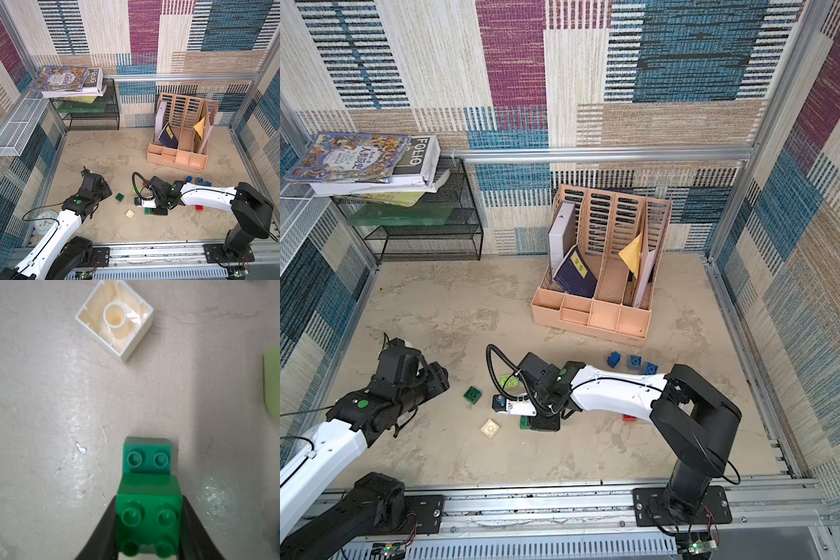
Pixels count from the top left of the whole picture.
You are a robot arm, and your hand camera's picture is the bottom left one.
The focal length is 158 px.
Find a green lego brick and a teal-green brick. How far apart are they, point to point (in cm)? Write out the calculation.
Green lego brick: pixel (148, 522), depth: about 7.9 cm
Teal-green brick: pixel (147, 455), depth: about 9.9 cm
Offset in the image plane: about 2.7 cm
Depth offset = 9.9 - 7.9 = 2.0 cm
Distance = sqrt(offset in the image plane^2 + depth offset^2) = sqrt(2.7^2 + 2.0^2) = 3.4 cm
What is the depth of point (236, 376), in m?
0.118
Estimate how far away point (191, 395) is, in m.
0.117
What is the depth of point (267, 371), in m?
0.114
